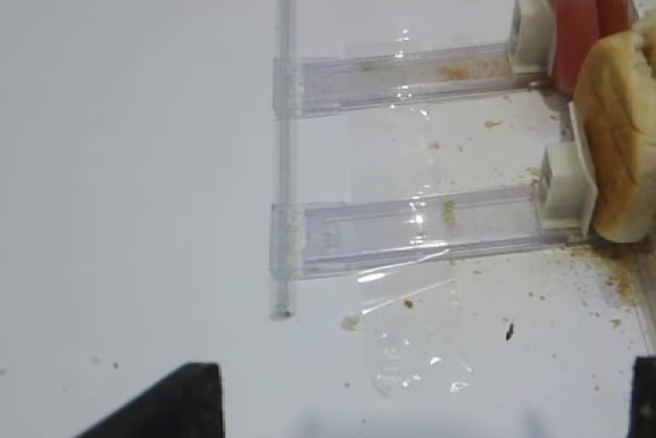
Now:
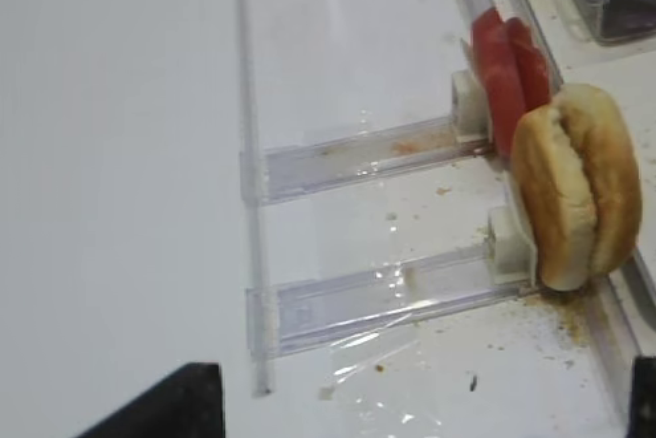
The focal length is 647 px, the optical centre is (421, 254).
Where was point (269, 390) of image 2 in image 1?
[289, 313]
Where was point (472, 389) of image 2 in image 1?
[508, 338]
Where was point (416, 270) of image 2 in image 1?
[456, 205]
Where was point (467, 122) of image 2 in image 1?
[526, 50]
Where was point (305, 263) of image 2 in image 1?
[336, 185]
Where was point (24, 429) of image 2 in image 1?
[22, 326]
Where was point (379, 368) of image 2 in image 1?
[408, 303]
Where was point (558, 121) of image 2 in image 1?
[641, 48]
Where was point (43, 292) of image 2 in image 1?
[52, 185]
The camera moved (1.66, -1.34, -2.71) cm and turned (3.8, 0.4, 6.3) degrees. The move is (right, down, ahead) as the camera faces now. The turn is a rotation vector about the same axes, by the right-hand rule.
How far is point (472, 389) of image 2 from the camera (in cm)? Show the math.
Same point in image 1: (508, 338)
Lens distortion: small
Corrected for the turn = (508, 338) rotated by (-3.8, -0.4, -6.3) degrees = (515, 372)
Disparity in x = 515 - 472 = 43 px
Pixels from centre = 515 - 421 = 94 px
Depth = (focal length × move right - pixels from centre × move ahead) / disparity = (647 × 1.66 - 94 × (-2.71)) / 43 = (1074.02 - (-254.74)) / 43 = 1328.76 / 43 = 30.9 cm
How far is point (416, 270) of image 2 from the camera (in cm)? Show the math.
Same point in image 1: (456, 205)
Lens distortion: small
Corrected for the turn = (456, 205) rotated by (-3.8, -0.4, -6.3) degrees = (448, 245)
Disparity in x = 448 - 416 = 32 px
Pixels from centre = 448 - 421 = 27 px
Depth = (focal length × move right - pixels from centre × move ahead) / disparity = (647 × 1.66 - 27 × (-2.71)) / 32 = (1074.02 - (-73.17)) / 32 = 1147.19 / 32 = 35.8 cm
